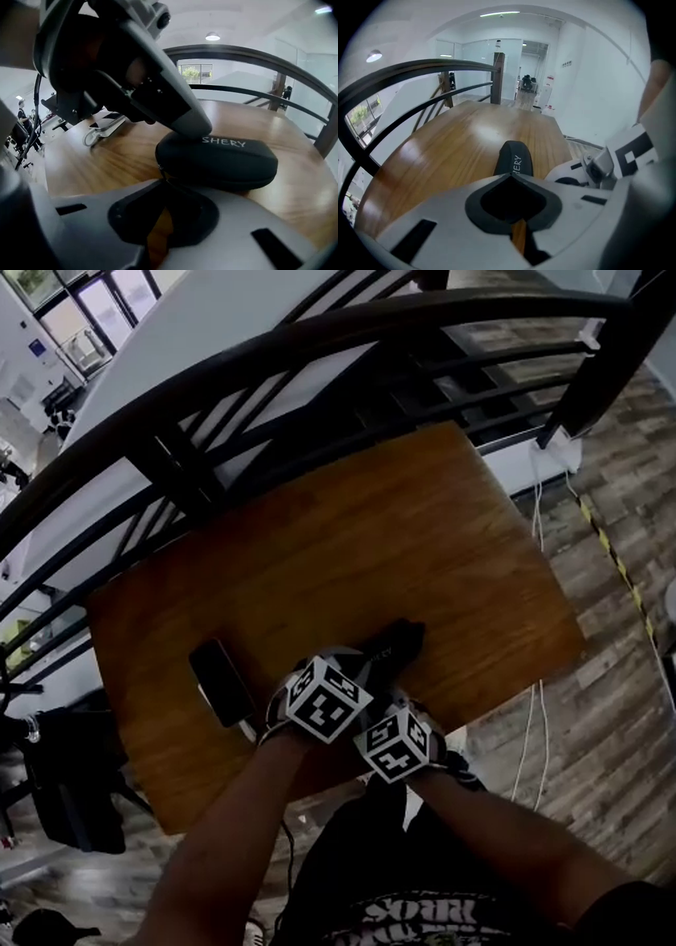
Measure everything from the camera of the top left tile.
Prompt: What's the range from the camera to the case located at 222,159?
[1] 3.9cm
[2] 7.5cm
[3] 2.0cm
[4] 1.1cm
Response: [2]

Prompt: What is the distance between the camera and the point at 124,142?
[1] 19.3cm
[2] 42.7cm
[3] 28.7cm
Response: [1]

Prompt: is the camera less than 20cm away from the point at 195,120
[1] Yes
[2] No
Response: [1]

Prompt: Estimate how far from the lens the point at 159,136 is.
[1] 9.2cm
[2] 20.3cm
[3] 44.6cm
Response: [2]

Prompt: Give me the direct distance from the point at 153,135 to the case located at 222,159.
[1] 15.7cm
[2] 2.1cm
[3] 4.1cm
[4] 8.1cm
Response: [1]

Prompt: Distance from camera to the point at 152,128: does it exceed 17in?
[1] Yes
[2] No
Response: [2]

